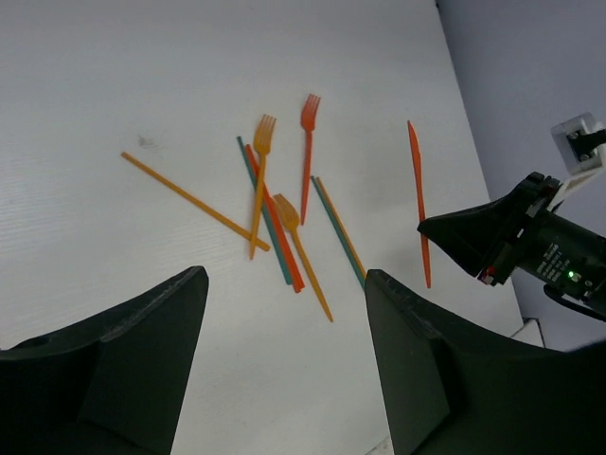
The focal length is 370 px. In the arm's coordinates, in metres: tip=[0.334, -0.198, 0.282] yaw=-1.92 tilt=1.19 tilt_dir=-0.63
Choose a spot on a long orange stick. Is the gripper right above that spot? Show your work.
Long orange stick: at (194, 201)
Going straight down, the gripper lands at: (145, 298)
Gap right in the image ≈ 0.041 m
Gap up in the image ≈ 0.104 m
Image right, in the arm's axes = (cos(yaw), sin(yaw)) = (cos(-1.92), sin(-1.92)) = (-0.342, -0.940)
Image up, in the arm's axes = (-sin(yaw), cos(yaw)) = (0.940, -0.342)
Move = gap right × image right + gap up × image up = 0.041 × (-0.342, -0.940) + 0.104 × (0.940, -0.342) = (0.084, -0.074) m
Goal = tip + move = (0.334, -0.198) + (0.084, -0.074) = (0.418, -0.272) m
Distance to move = √(0.084² + (-0.074)²) = 0.112 m
Lined up (within 0.02 m)? 0.112 ≥ 0.02, so no
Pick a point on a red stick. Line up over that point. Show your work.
Red stick: at (270, 203)
Going straight down, the gripper lands at: (145, 298)
Gap right in the image ≈ 0.133 m
Gap up in the image ≈ 0.118 m
Image right, in the arm's axes = (cos(yaw), sin(yaw)) = (cos(-1.92), sin(-1.92)) = (-0.342, -0.940)
Image up, in the arm's axes = (-sin(yaw), cos(yaw)) = (0.940, -0.342)
Move = gap right × image right + gap up × image up = 0.133 × (-0.342, -0.940) + 0.118 × (0.940, -0.342) = (0.065, -0.165) m
Goal = tip + move = (0.334, -0.198) + (0.065, -0.165) = (0.399, -0.363) m
Distance to move = √(0.065² + (-0.165)²) = 0.177 m
Already lined up (within 0.02 m)? 0.177 ≥ 0.02, so no
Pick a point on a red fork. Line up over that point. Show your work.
Red fork: at (308, 153)
Going straight down, the gripper lands at: (145, 298)
Gap right in the image ≈ 0.186 m
Gap up in the image ≈ 0.196 m
Image right, in the arm's axes = (cos(yaw), sin(yaw)) = (cos(-1.92), sin(-1.92)) = (-0.342, -0.940)
Image up, in the arm's axes = (-sin(yaw), cos(yaw)) = (0.940, -0.342)
Move = gap right × image right + gap up × image up = 0.186 × (-0.342, -0.940) + 0.196 × (0.940, -0.342) = (0.121, -0.242) m
Goal = tip + move = (0.334, -0.198) + (0.121, -0.242) = (0.455, -0.440) m
Distance to move = √(0.121² + (-0.242)²) = 0.271 m
Already lined up (within 0.02 m)? 0.271 ≥ 0.02, so no
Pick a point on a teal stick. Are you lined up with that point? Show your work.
Teal stick: at (243, 153)
Going straight down, the gripper lands at: (145, 298)
Gap right in the image ≈ 0.095 m
Gap up in the image ≈ 0.174 m
Image right, in the arm's axes = (cos(yaw), sin(yaw)) = (cos(-1.92), sin(-1.92)) = (-0.342, -0.940)
Image up, in the arm's axes = (-sin(yaw), cos(yaw)) = (0.940, -0.342)
Move = gap right × image right + gap up × image up = 0.095 × (-0.342, -0.940) + 0.174 × (0.940, -0.342) = (0.131, -0.149) m
Goal = tip + move = (0.334, -0.198) + (0.131, -0.149) = (0.465, -0.347) m
Distance to move = √(0.131² + (-0.149)²) = 0.198 m
Lined up (within 0.02 m)? 0.198 ≥ 0.02, so no
